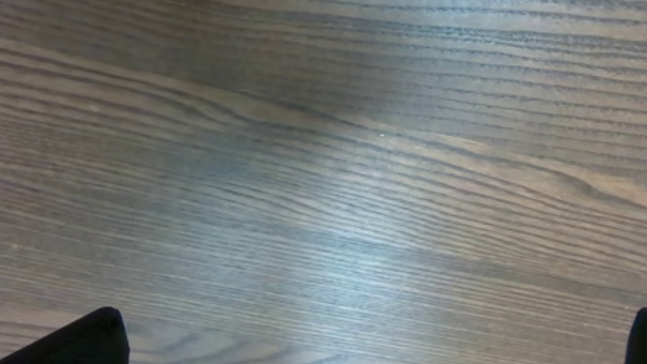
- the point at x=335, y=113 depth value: 24.3 centimetres
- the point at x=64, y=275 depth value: 29.4 centimetres
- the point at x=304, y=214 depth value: 27.0 centimetres
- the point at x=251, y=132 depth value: 24.9 centimetres
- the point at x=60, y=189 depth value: 26.8 centimetres
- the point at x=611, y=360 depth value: 31.5 centimetres
